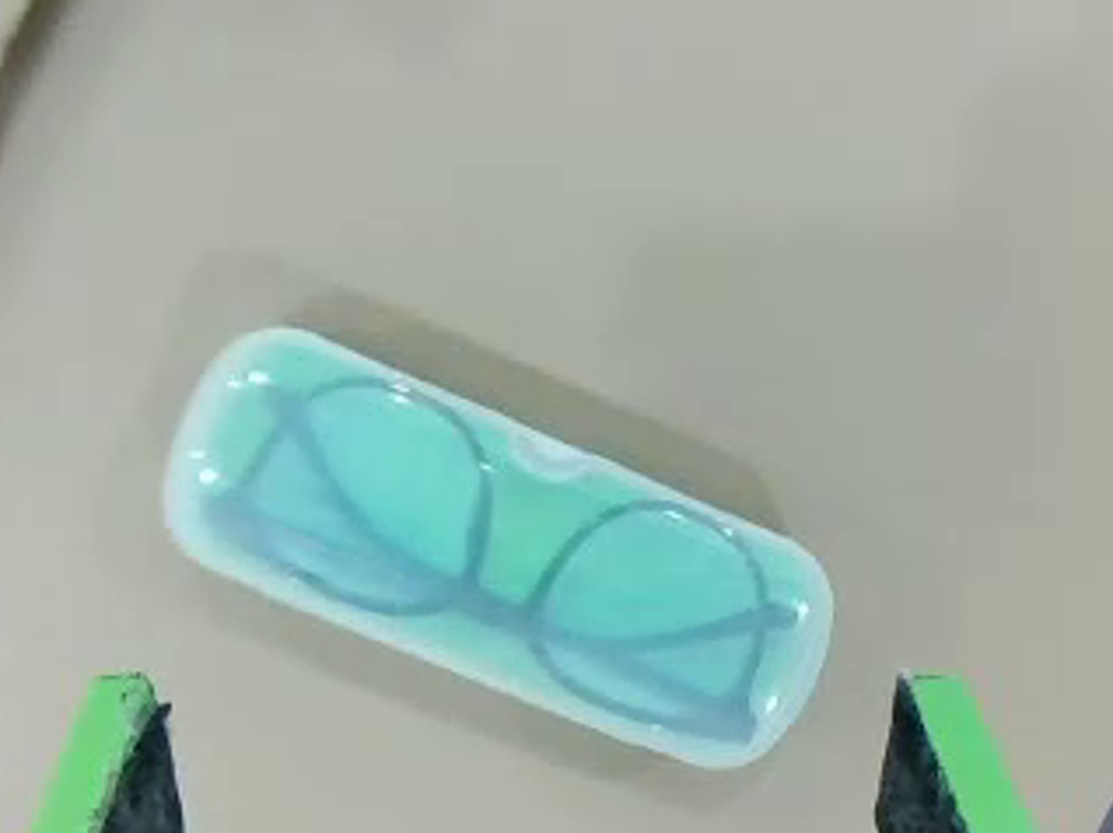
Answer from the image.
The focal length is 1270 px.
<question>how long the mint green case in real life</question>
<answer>16 centimeters</answer>
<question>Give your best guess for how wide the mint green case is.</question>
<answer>6 centimeters</answer>
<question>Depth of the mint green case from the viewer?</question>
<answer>29 centimeters</answer>
